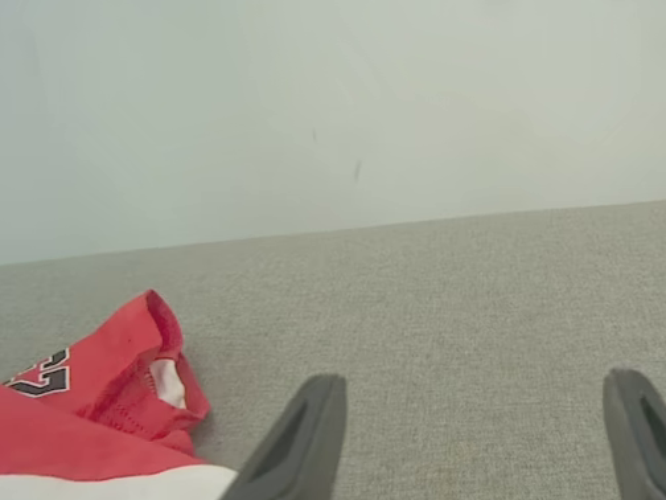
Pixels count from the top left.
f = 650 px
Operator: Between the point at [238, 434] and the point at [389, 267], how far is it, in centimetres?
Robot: ~16.0 cm
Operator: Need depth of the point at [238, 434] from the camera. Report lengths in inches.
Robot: ~10.5 in
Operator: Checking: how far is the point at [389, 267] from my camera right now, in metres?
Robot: ~0.395 m
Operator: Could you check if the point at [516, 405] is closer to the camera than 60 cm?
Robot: yes
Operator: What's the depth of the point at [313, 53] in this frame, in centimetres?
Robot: ~62.8 cm
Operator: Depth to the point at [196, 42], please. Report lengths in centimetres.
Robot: ~64.9 cm
